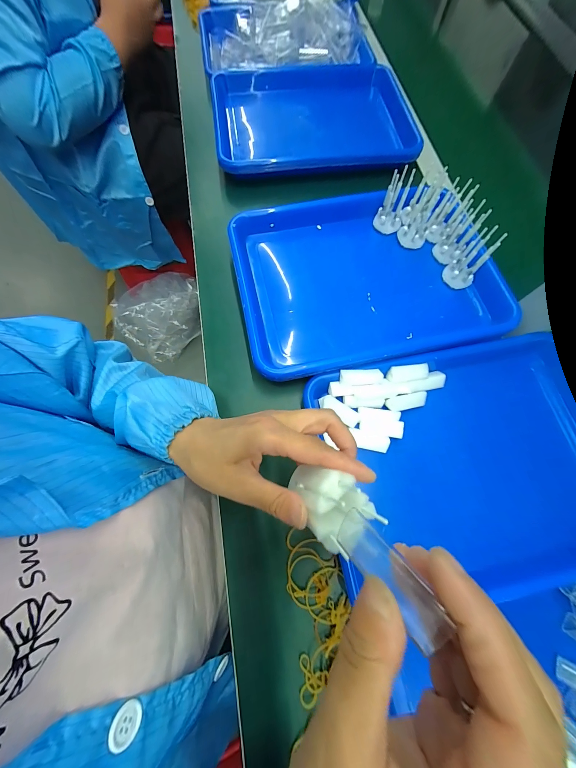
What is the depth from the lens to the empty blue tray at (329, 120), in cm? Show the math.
Edge pixels: (214, 134), (414, 120)
True size parallel to the image plane ≈ 36.1 cm
Apparent size = √((414 - 214)² + (134 - 120)²) = 200 px
Focal length ≈ 270 px
Distance = focal length × true size / apparent size = 270 × 36.1 / 200 = 48.7 cm
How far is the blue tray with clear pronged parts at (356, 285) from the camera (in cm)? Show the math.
Edge pixels: (241, 312), (494, 262)
True size parallel to the image plane ≈ 33.4 cm
Apparent size = √((494 - 241)² + (312 - 262)²) = 258 px
Distance = focal length × true size / apparent size = 270 × 33.4 / 258 = 35.0 cm
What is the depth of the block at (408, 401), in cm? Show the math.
Edge pixels: (385, 405), (426, 398)
True size parallel to the image plane ≈ 4.9 cm
Apparent size = √((426 - 385)² + (405 - 398)²) = 42 px
Distance = focal length × true size / apparent size = 270 × 4.9 / 42 = 31.5 cm
